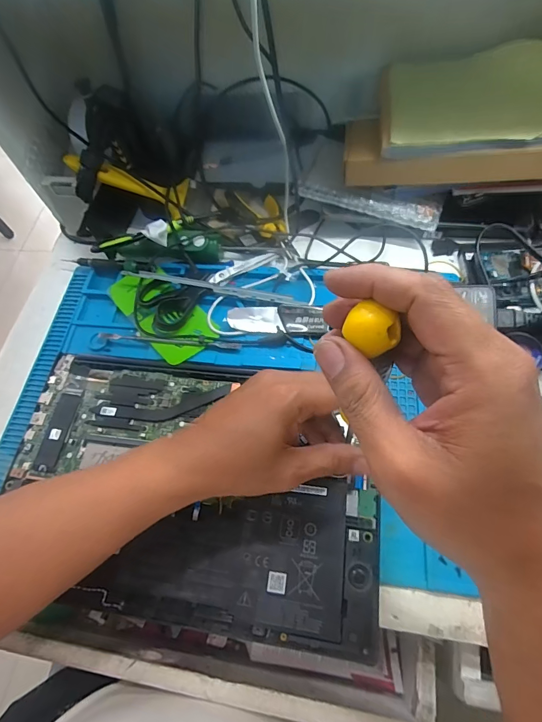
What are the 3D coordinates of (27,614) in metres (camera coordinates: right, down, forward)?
(-0.172, 0.179, 0.268)

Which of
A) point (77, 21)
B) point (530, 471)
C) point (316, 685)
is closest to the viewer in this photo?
point (530, 471)

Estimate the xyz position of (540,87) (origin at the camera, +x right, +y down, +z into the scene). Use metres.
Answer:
(0.263, -0.266, 0.370)

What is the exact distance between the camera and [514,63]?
38.0cm

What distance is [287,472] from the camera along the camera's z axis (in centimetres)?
26.4

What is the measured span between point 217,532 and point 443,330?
269 millimetres

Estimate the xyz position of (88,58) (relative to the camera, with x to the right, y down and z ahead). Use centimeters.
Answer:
(-21.6, -35.9, 45.0)

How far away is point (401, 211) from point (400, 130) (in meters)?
0.084

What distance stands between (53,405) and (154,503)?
8.23 inches

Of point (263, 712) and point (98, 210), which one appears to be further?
point (98, 210)

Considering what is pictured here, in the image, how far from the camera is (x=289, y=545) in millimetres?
319

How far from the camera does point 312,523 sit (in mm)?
324

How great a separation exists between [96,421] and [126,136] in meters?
0.349

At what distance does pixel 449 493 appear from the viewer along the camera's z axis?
0.478ft

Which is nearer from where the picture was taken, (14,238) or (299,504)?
(299,504)

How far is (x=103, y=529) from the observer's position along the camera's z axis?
0.263 metres

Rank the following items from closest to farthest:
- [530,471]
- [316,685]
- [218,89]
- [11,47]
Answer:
[530,471] → [316,685] → [11,47] → [218,89]

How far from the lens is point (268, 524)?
32.9 centimetres

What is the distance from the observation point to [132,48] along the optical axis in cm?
47.9

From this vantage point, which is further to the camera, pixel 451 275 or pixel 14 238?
pixel 14 238

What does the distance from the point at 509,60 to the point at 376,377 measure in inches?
16.56

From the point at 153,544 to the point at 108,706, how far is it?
142mm

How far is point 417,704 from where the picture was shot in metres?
0.304
